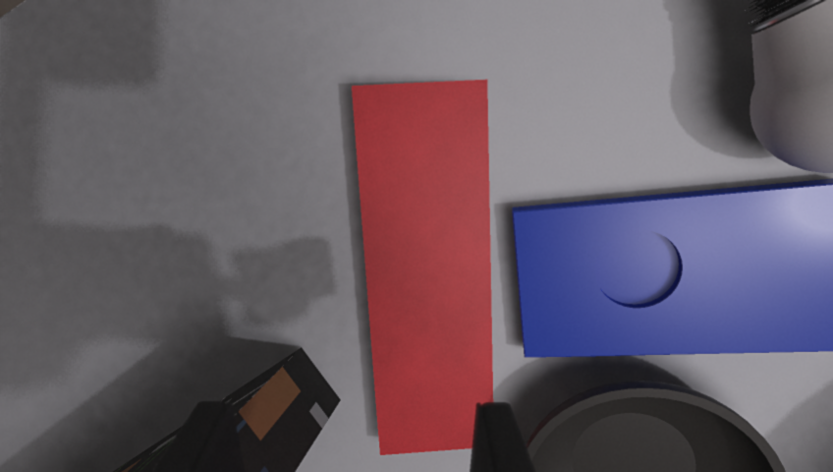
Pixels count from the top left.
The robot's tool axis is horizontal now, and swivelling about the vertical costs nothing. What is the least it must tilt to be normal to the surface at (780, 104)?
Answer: 23°.
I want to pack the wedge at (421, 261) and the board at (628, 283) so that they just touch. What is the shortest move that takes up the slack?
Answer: 0.8 centimeters.
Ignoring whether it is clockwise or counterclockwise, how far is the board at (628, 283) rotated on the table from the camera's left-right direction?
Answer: 7°.
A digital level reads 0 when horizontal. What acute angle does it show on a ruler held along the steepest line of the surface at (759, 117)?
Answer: 89°.
